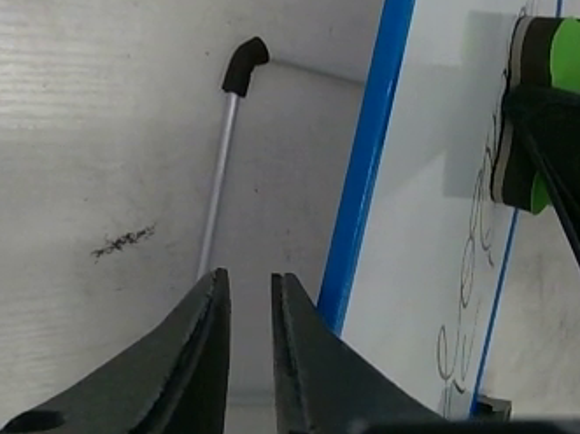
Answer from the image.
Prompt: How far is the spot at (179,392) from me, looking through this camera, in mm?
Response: 83 mm

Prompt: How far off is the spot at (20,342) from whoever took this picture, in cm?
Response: 26.3 cm

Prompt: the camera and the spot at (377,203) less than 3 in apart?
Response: no

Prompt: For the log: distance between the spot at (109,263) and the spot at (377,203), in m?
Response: 0.158 m

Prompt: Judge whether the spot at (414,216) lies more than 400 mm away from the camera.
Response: no

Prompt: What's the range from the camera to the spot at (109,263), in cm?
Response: 27.5 cm

